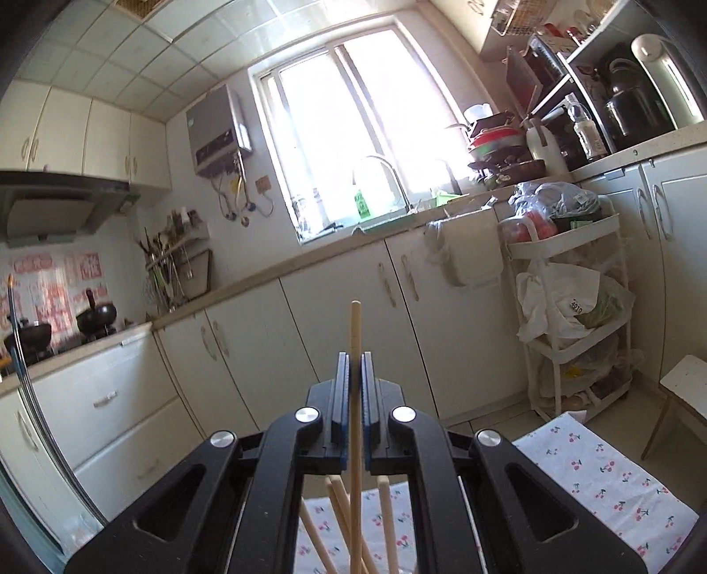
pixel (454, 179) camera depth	114.8 cm.
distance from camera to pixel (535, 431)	26.4 cm.
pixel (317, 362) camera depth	92.3 cm.
